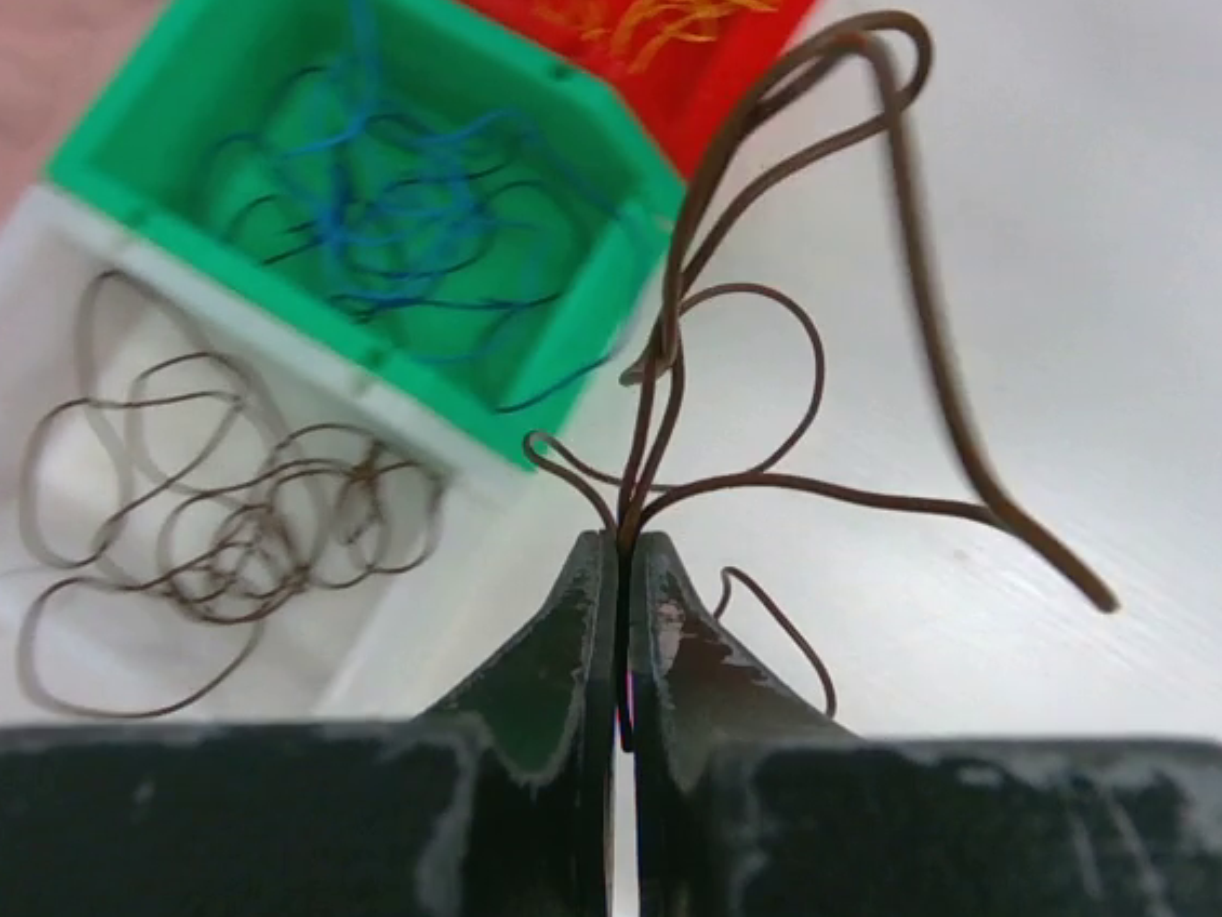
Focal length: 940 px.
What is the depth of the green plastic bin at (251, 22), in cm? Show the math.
Actual span ≈ 18.2 cm
Edges: (155, 27), (628, 315)
Span in the image = √((628 − 155)² + (315 − 27)²) = 554 px
Depth = focal length × actual span ÷ span in the image = 940 × 18.2 ÷ 554 = 30.9 cm
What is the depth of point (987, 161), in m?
0.39
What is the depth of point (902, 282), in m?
0.38
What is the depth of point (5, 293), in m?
0.29
